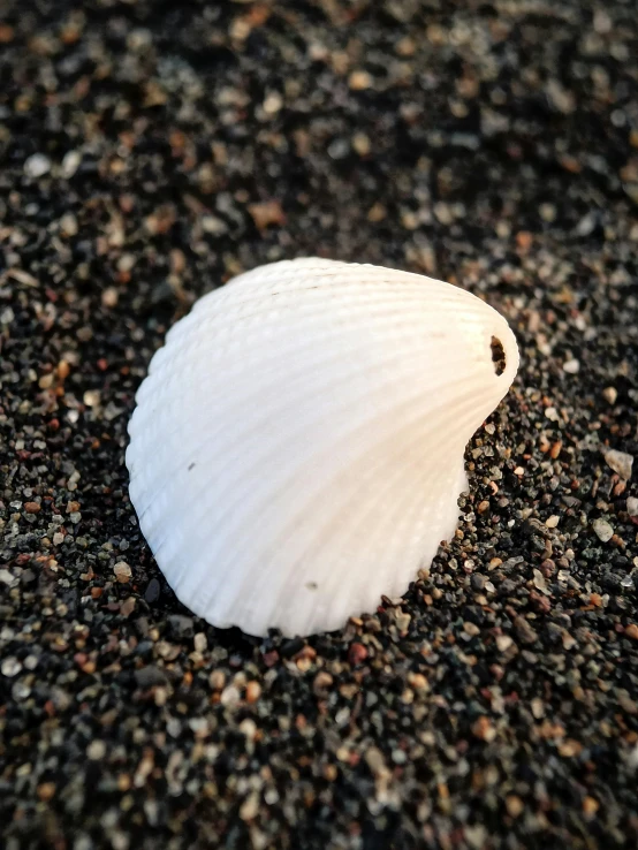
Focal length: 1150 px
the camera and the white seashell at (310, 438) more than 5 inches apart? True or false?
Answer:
False.
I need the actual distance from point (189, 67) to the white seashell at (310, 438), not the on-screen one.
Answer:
1.5 inches.
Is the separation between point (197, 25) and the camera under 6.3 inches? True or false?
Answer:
True.
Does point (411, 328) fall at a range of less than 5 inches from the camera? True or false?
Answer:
True.
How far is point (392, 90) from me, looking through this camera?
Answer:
3.8 inches.
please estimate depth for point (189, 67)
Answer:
3.7 inches.
